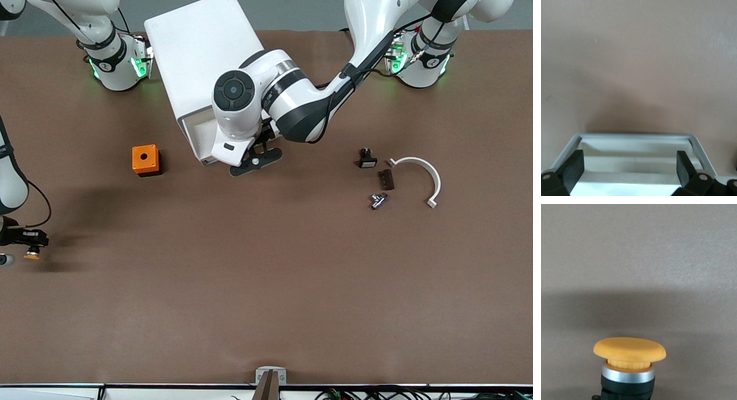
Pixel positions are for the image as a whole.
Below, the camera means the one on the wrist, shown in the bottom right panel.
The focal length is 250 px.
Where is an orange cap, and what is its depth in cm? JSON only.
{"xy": [629, 349], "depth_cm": 13.1}
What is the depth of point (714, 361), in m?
0.18
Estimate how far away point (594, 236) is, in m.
0.17
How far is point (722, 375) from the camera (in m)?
0.18
